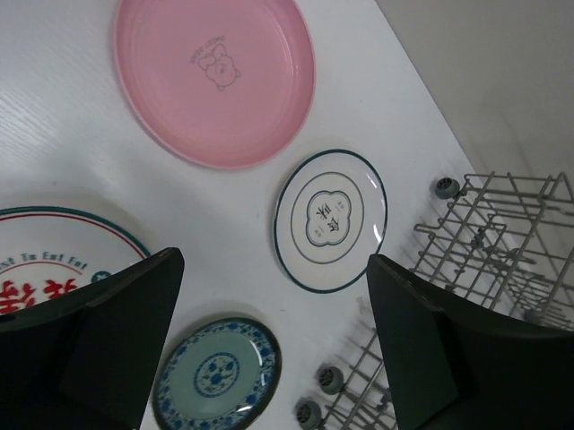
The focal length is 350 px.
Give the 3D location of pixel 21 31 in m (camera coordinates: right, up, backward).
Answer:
(-0.201, 0.141, -0.264)

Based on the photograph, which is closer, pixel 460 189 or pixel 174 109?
pixel 174 109

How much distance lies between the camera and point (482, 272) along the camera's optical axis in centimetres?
62.2

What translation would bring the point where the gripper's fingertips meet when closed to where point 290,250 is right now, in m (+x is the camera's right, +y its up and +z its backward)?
(0.010, -0.022, -0.273)

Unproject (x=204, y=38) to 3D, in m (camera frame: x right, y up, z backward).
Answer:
(-0.078, 0.172, -0.334)

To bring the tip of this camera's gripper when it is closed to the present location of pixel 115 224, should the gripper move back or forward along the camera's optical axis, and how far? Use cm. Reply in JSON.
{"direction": "forward", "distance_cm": 15.2}

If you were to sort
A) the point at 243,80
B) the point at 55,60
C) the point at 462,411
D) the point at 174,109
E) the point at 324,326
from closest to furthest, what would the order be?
the point at 462,411 → the point at 55,60 → the point at 174,109 → the point at 243,80 → the point at 324,326

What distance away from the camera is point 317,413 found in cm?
44.8

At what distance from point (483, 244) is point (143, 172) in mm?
542

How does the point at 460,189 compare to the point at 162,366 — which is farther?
the point at 460,189

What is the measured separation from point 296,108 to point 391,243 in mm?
250

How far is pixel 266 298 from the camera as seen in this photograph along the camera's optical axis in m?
0.418

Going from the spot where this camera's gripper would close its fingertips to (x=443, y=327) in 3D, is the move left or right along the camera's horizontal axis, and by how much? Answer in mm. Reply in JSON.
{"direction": "right", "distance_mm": 40}

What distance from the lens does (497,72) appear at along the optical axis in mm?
415

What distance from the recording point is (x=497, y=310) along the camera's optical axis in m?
0.668

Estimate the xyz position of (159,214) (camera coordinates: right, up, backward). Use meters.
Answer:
(-0.123, 0.003, -0.338)

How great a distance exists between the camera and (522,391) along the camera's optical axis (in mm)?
55

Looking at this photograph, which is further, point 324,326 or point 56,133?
point 324,326

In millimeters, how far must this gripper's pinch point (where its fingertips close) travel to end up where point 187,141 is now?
230

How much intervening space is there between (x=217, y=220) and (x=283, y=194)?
8.0 centimetres

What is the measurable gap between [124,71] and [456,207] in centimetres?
48.3

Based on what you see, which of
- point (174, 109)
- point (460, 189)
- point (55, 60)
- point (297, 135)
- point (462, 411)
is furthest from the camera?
point (460, 189)

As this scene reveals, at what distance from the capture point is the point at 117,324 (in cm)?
9.4

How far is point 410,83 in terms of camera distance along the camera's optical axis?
488 millimetres

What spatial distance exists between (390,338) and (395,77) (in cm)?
43.8

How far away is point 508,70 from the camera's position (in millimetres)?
405

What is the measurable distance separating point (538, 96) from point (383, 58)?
0.616 feet
